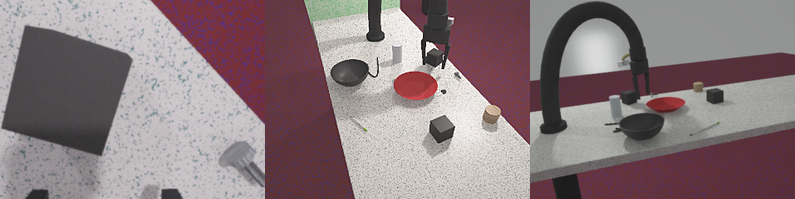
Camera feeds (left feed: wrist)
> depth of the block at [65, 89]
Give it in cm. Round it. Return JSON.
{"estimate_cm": 11}
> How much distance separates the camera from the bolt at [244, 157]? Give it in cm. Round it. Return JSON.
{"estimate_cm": 16}
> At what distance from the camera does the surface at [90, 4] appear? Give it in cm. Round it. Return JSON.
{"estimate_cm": 15}
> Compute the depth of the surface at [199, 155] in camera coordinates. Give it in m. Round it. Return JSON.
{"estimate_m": 0.18}
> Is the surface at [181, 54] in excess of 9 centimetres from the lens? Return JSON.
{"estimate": true}
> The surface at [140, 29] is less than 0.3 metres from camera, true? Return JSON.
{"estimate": true}
